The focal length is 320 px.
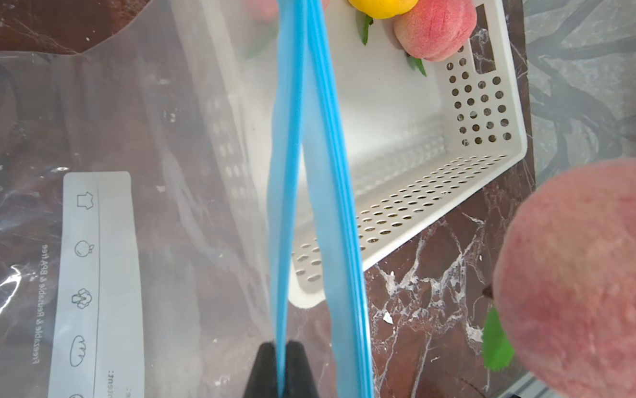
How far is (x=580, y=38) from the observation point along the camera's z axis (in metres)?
0.62

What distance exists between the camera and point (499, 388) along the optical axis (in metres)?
0.51

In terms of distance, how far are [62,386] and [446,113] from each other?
1.465 ft

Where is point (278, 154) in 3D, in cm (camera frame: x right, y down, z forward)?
(-1.1, -1.2, 8.8)

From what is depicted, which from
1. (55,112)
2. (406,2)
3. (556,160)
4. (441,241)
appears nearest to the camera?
(55,112)

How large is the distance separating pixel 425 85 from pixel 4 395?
453mm

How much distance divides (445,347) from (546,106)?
19.65 inches

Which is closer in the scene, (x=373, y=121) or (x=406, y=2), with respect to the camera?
(x=406, y=2)

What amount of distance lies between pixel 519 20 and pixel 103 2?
2.146 feet

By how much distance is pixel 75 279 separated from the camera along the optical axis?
0.18m

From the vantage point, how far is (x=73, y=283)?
18.4 cm

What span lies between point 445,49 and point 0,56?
375mm

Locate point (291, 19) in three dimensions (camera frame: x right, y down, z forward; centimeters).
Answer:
(-0.6, -4.0, 7.4)

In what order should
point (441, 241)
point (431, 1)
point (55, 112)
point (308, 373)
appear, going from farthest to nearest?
point (441, 241) → point (431, 1) → point (55, 112) → point (308, 373)

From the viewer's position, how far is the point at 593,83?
611 millimetres

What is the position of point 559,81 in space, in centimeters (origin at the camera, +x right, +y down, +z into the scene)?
(44.6, -20.9, 64.5)

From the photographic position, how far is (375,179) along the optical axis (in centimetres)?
35.4

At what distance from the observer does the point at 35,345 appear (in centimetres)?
17.4

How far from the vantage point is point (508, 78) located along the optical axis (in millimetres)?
371

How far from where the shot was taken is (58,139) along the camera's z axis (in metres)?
0.18

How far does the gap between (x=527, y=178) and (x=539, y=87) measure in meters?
0.20

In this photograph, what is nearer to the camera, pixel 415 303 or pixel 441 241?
pixel 415 303

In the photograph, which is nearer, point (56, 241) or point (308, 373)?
point (308, 373)
